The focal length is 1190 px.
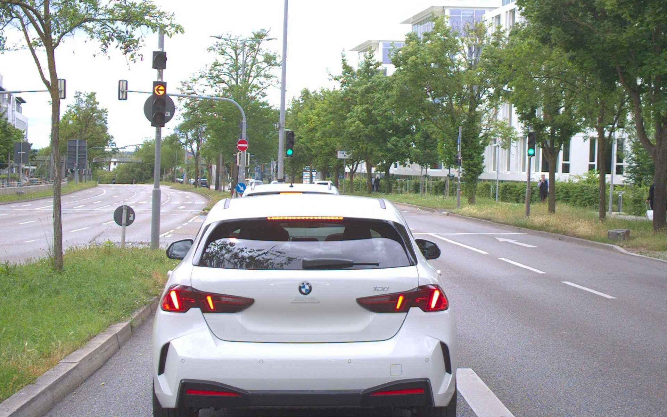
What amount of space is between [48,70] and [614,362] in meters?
8.76

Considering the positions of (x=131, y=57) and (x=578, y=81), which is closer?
(x=131, y=57)

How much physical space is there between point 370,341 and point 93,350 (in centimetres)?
415

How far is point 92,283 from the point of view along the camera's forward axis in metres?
14.9

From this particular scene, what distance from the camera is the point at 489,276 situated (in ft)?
67.9

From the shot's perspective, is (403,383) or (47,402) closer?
(403,383)

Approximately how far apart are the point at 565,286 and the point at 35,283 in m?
8.56

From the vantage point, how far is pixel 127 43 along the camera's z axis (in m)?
15.2

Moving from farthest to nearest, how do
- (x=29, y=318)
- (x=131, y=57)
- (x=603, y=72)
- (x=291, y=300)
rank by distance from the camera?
1. (x=603, y=72)
2. (x=131, y=57)
3. (x=29, y=318)
4. (x=291, y=300)

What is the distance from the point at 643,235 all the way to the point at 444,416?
89.0 ft

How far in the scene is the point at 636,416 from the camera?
814 cm

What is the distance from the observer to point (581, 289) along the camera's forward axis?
18084 millimetres

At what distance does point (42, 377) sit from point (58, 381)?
0.40 feet

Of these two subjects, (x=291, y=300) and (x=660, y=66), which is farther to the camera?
(x=660, y=66)

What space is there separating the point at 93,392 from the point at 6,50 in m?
9.54

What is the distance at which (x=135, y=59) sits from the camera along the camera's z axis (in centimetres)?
1528

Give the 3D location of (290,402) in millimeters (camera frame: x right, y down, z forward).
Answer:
(-222, 1065, 6439)

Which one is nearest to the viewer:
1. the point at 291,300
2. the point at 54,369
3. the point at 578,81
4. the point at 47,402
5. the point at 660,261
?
the point at 291,300

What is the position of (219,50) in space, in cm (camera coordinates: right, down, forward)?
(-739, -1009, 7841)

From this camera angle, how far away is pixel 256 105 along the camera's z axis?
6490 cm

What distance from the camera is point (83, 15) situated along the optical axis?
15979mm

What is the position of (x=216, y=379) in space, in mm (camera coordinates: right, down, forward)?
(-624, 949, 6472)

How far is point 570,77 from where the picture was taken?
39149 millimetres
